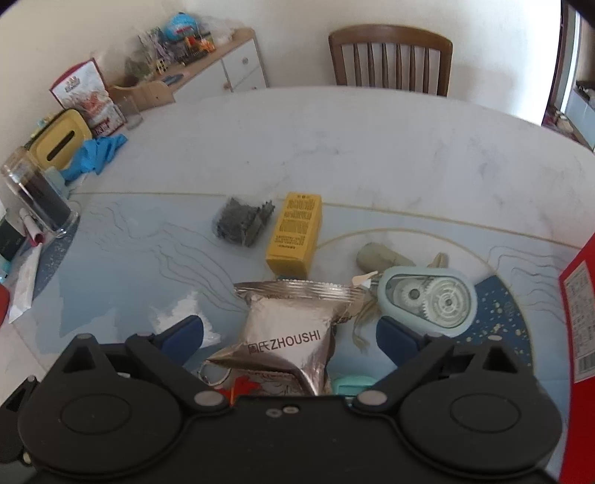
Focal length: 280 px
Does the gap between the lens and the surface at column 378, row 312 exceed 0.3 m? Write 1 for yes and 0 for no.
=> 0
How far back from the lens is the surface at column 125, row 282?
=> about 0.275 m
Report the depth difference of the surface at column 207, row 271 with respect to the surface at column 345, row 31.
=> about -0.466 m
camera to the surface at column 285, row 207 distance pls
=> about 0.247 m
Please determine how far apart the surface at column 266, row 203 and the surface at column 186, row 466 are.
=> about 0.253 m
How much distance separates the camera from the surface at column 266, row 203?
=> about 0.273 m
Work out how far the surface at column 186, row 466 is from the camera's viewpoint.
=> about 0.037 m
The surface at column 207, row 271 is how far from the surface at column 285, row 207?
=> about 0.098 m
